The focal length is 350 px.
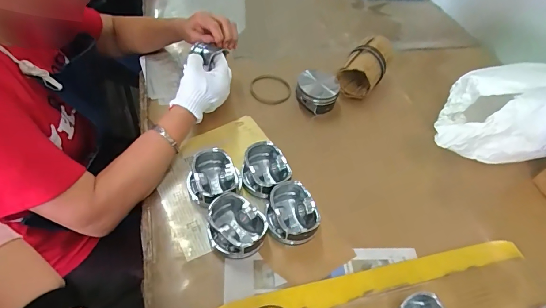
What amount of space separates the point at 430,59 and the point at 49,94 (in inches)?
33.79

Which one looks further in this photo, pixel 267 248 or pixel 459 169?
pixel 459 169

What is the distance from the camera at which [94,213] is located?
486mm

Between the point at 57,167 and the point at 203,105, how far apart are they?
22.7 centimetres

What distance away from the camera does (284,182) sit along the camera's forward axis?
53.8cm

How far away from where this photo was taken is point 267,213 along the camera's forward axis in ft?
1.769

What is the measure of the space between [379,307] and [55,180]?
1.513 ft

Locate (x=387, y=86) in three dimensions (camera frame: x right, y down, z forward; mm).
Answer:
(267, -157, 807)

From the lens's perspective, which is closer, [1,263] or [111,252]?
[1,263]

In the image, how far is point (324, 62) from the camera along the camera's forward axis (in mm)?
887

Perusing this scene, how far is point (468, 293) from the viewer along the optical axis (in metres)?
0.495

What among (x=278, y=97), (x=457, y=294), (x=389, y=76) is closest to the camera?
(x=457, y=294)

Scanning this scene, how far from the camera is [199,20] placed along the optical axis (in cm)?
63.7

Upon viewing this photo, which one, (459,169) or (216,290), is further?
(459,169)

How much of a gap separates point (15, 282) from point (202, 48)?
44.7 cm

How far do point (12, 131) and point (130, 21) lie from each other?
0.413 meters

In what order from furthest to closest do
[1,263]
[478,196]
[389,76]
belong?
[389,76] > [478,196] > [1,263]

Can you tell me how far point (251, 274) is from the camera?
49.0cm

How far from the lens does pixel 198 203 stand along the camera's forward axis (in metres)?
0.547

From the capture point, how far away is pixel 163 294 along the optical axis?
45.8 cm

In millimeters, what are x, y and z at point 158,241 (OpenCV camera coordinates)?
(-167, 127, 505)

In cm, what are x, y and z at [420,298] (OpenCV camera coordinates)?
(19.4, 18.9, 45.5)

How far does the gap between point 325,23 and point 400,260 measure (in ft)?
2.328
